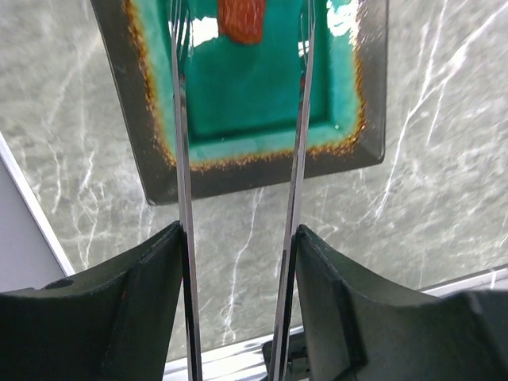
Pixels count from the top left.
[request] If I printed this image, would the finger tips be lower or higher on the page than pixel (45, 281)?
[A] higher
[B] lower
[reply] A
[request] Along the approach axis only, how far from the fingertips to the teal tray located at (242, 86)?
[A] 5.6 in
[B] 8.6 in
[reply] A
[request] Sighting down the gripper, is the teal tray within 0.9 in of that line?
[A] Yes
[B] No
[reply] A
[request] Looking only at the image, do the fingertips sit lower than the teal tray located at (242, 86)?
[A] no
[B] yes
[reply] B
